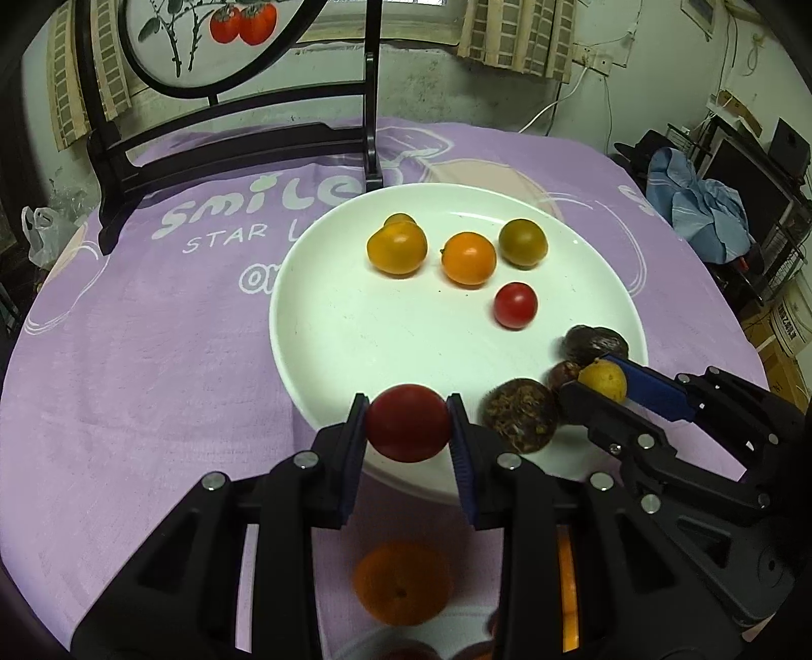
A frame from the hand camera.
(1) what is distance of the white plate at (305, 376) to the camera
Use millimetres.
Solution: 153
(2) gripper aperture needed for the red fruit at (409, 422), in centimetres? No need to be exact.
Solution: 3
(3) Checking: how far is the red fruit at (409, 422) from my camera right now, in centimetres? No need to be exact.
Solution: 10
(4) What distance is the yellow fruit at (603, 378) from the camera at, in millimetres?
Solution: 115
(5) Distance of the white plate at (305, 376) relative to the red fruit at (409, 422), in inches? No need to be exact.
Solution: 3
